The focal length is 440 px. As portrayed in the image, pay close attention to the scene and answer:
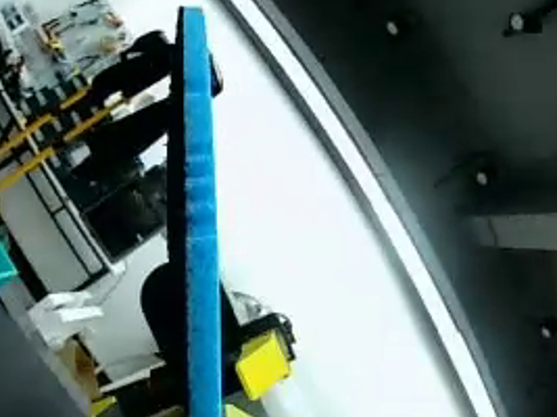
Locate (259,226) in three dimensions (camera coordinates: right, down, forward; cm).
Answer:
(-13.6, 12.9, 322.3)

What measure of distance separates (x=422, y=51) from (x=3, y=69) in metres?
2.931

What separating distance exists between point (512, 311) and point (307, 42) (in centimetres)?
273.0

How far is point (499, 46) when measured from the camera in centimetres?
232.9

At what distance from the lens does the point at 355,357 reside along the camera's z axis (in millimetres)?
3353

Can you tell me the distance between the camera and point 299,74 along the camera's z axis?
305.3 centimetres

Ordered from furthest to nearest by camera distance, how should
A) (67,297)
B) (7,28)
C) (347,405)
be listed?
(347,405) > (7,28) > (67,297)

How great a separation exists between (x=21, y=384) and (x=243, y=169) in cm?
264.7

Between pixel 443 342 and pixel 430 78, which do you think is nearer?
pixel 430 78

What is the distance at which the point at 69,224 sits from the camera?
291.4cm

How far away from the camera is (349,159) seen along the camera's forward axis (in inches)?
124.91

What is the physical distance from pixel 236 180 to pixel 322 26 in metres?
1.338

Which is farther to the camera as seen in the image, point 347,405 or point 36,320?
point 347,405

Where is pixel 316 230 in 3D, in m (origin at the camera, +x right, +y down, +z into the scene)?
(0.286, 0.164, 3.342)

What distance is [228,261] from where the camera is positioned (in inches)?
123.80

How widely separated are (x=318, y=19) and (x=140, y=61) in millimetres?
1504

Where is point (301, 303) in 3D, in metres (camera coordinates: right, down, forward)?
(0.180, 0.708, 3.267)

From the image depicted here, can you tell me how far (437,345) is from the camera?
3566mm

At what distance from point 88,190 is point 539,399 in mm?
4267

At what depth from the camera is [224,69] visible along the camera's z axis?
3.261m

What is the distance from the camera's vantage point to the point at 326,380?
327.7 centimetres

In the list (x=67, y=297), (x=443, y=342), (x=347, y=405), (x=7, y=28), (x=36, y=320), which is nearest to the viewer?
(x=36, y=320)
